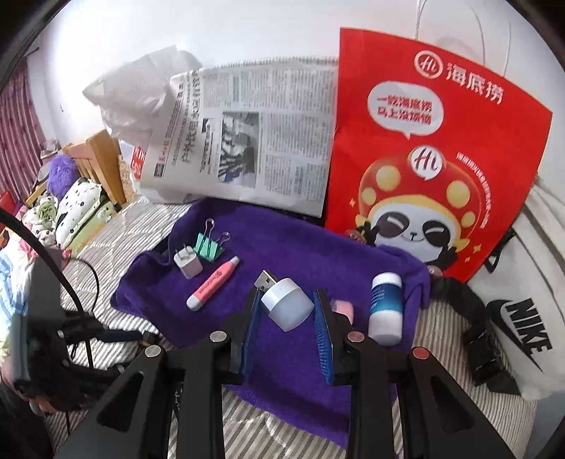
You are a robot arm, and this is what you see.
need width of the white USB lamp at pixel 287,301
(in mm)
20 mm.
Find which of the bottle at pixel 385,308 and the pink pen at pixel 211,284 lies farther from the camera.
The pink pen.
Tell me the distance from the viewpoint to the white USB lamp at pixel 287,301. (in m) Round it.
0.10 m.
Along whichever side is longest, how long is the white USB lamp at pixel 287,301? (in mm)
34 mm.
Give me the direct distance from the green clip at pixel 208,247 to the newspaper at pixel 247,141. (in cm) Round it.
15 cm.
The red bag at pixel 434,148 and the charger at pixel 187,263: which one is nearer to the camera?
The red bag.
